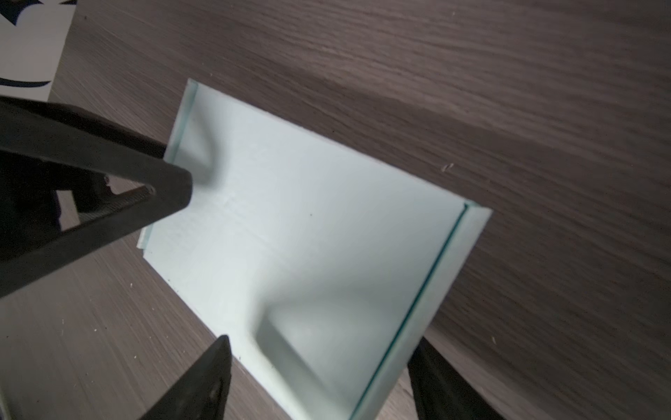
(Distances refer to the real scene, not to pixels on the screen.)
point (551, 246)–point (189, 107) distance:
7.2 inches
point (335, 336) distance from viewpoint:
3.4 inches
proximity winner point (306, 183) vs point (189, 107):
Point (306, 183)
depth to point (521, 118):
4.1 inches
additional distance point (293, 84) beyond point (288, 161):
2.1 inches
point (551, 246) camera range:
3.9 inches
